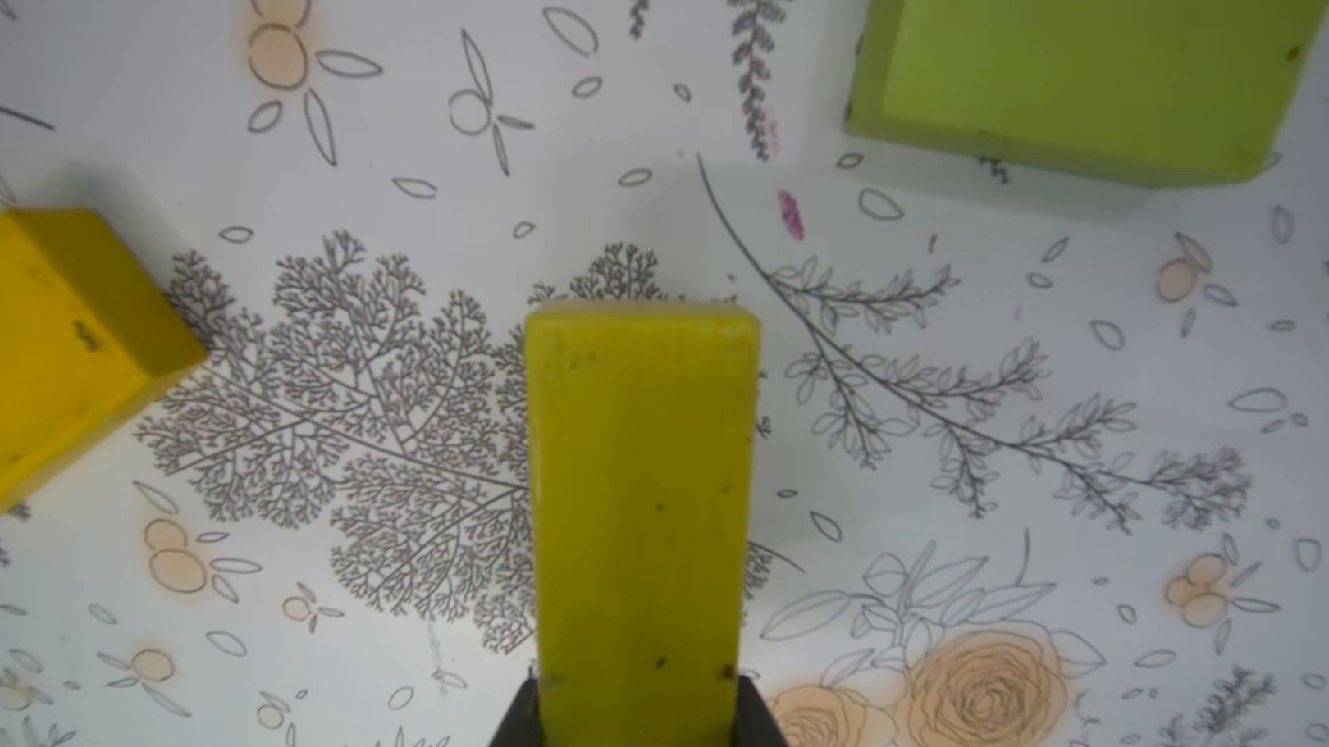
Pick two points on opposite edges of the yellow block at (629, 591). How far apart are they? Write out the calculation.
Actual span ~ 2.7 cm
Edges: (537, 591), (741, 591)
Apparent span = 741 - 537 = 204 px
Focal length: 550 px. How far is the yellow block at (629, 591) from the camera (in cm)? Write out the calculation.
Depth = focal length * actual span / apparent span = 550 * 2.7 / 204 = 7.3 cm
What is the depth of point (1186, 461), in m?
0.112
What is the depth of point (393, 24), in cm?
8.8
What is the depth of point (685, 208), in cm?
9.7
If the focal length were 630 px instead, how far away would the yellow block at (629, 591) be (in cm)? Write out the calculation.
Depth = focal length * actual span / apparent span = 630 * 2.7 / 204 = 8.3 cm
